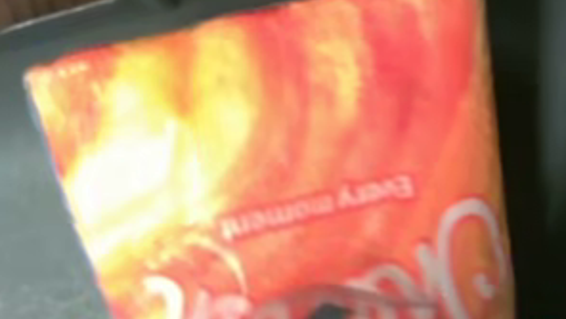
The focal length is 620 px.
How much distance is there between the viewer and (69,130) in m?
0.068

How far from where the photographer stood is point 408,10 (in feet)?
0.222

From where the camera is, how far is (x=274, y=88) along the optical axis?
0.222 feet

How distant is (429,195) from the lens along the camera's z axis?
0.223ft

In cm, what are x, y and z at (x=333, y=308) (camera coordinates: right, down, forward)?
(0.6, 1.6, 6.7)

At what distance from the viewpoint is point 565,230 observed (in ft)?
0.323

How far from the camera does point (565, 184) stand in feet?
0.323

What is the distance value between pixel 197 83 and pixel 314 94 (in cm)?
1.3

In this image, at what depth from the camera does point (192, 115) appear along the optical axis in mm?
68

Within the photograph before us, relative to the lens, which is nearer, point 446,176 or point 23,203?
point 446,176

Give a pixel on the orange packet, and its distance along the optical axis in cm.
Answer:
(299, 216), 6.8 cm

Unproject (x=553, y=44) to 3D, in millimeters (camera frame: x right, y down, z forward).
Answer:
(44, -19, 99)

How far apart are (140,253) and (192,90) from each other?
18 mm

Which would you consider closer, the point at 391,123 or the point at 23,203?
the point at 391,123

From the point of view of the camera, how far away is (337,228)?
2.66 inches
